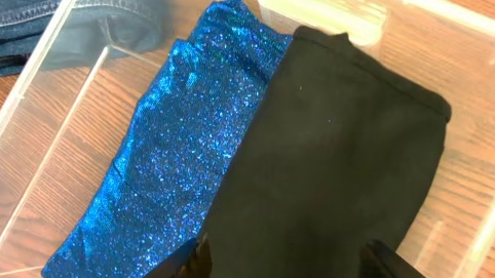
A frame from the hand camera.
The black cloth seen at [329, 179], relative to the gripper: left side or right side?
right

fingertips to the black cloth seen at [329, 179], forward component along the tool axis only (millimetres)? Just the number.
112

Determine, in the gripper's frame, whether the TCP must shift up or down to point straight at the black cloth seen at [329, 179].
down

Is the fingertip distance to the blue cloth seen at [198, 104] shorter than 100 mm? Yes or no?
No.

